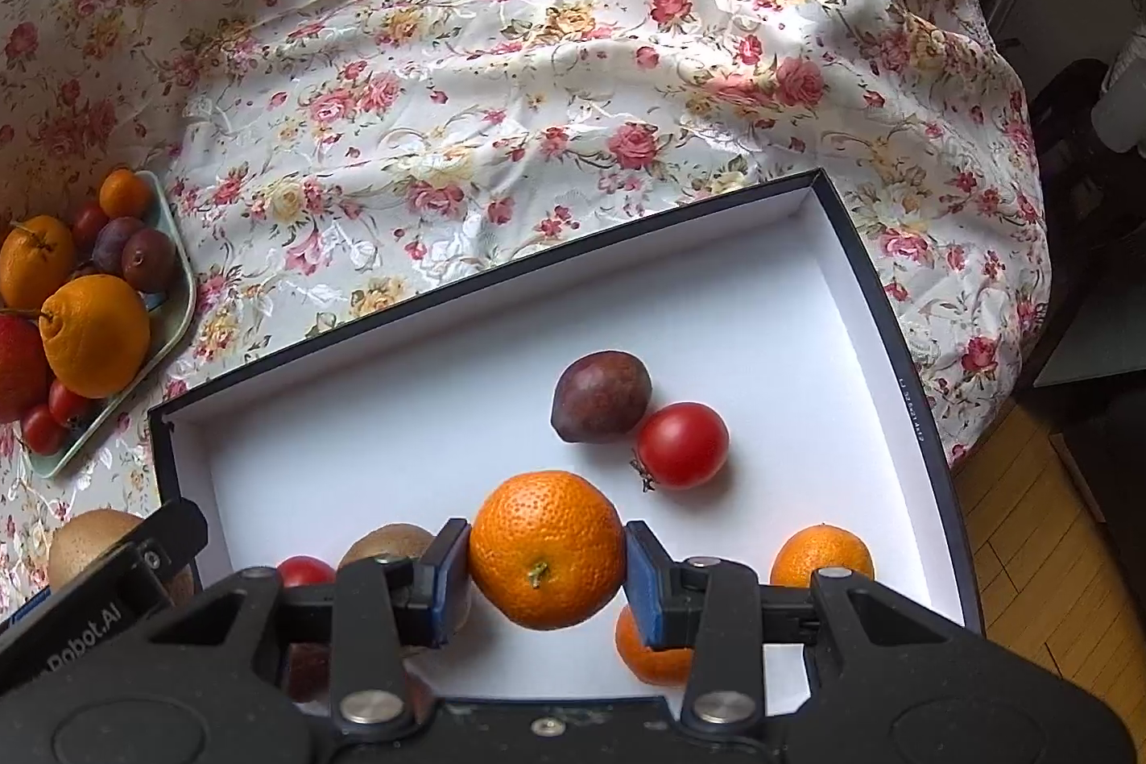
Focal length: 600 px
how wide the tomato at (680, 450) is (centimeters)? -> 3.6 cm
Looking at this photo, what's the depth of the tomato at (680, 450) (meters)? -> 0.219 m
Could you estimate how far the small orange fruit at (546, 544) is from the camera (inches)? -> 4.6 in
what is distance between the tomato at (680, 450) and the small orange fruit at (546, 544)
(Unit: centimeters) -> 11.4 cm
